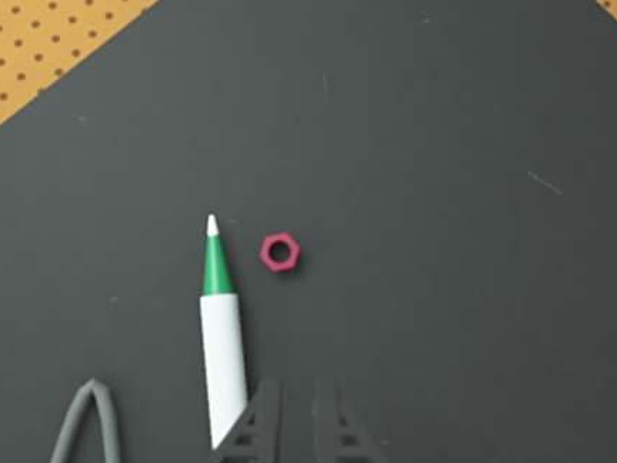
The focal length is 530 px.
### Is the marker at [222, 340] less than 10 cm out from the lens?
No.

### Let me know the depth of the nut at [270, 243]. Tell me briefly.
The nut at [270, 243] is at a depth of 20 cm.

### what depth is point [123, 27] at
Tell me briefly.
The distance from the camera to point [123, 27] is 21 cm.

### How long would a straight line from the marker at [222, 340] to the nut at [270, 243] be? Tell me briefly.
Straight-line distance, the marker at [222, 340] to the nut at [270, 243]: 4 cm.

